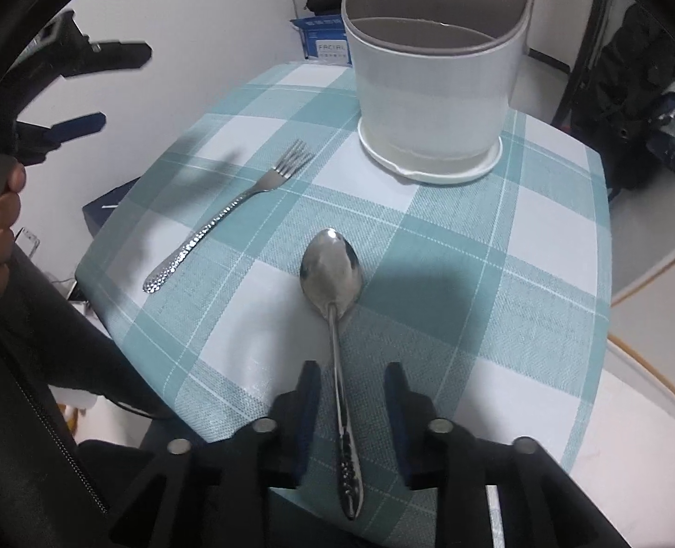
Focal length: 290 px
depth of the point at [496, 232]
Report lengths in cm.
Answer:
16.9 cm
The point at [150, 312] or the point at [422, 446], farther from camera?
Answer:
the point at [150, 312]
Tell me the distance from the viewpoint to the point at [411, 247]. Report lengths in cm.
Answer:
17.3 cm
Checking: how far is the point at [532, 129] from the point at [504, 391] (cm)?
Answer:
25.8 cm
What is the depth value of the point at [504, 391] (cm)?
Answer:
12.6 cm
From the camera's point of view, which is nearer: the point at [532, 129] or the point at [396, 270]?
Answer:
the point at [396, 270]
